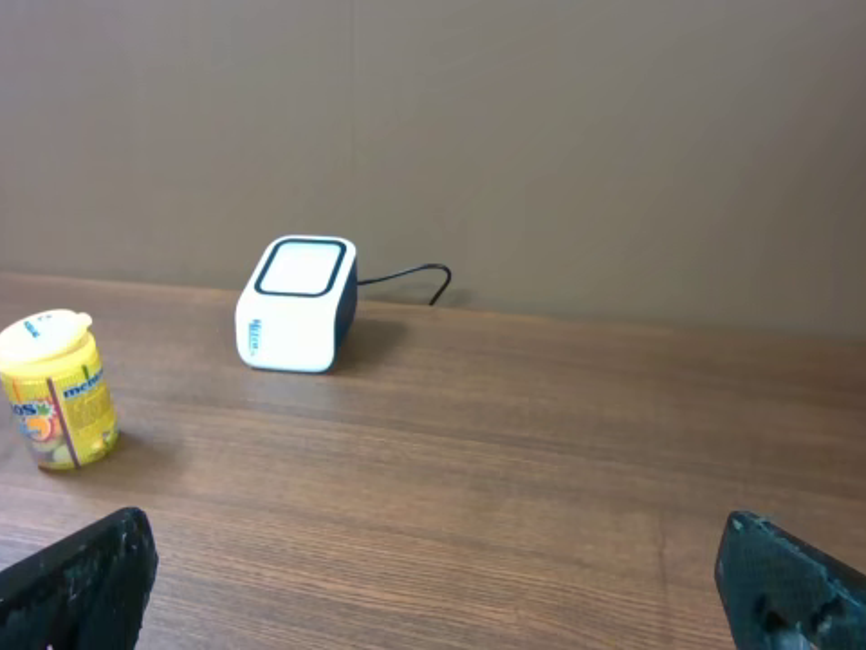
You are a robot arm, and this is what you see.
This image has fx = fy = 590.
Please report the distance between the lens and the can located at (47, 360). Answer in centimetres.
36.2
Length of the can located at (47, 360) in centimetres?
10.5
